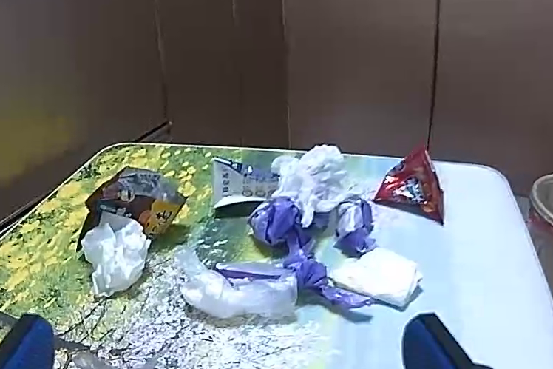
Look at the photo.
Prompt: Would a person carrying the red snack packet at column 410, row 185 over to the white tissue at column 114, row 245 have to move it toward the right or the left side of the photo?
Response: Left

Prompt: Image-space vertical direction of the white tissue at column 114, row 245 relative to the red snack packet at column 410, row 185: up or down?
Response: Down

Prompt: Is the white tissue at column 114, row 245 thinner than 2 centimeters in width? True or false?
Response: False

